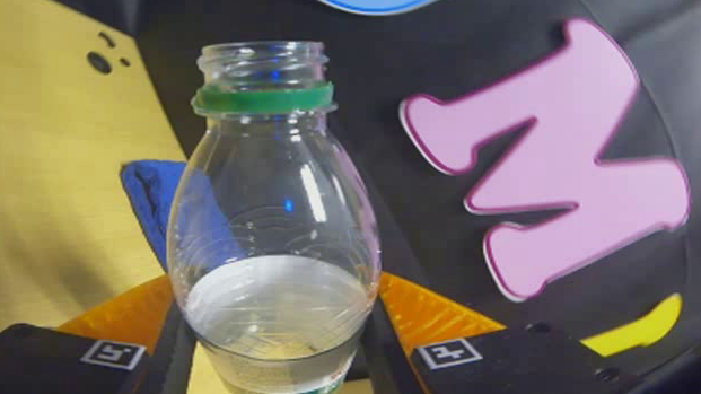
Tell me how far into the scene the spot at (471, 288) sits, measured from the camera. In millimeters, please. Approximately 449 mm
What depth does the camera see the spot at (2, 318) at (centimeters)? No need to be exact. Approximately 14 cm
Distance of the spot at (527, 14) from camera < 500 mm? Yes
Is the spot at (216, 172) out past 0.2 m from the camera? No
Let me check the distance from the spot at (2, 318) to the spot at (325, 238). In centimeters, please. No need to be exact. Approximately 25 cm
